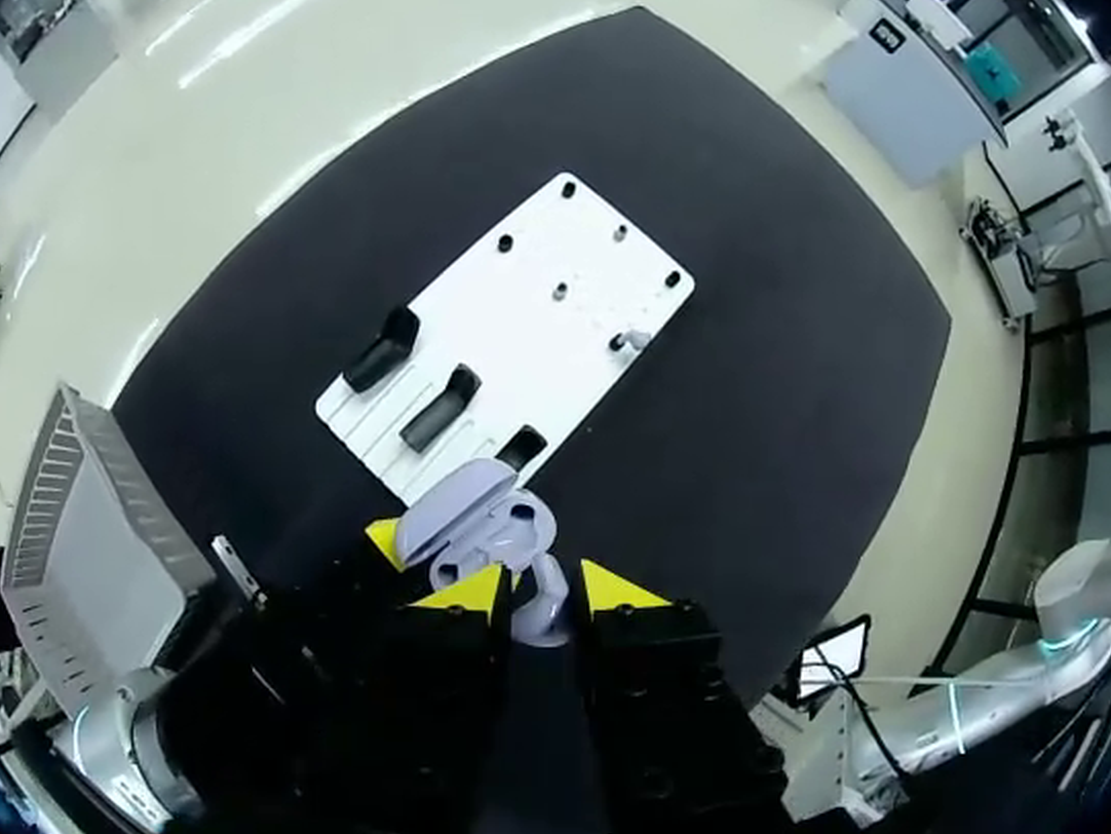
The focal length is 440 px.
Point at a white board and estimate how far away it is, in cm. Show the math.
Position in the image: (495, 313)
Edge pixels: (440, 277), (577, 424)
Span in the image = √((577 - 440)² + (424 - 277)²) = 201 px
Real span ≈ 15.8 cm
Depth = focal length · real span / span in the image = 440 · 15.8 / 201 = 34.6 cm
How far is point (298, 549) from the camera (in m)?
0.28
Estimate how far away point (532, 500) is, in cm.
14.4
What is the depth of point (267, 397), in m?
0.29
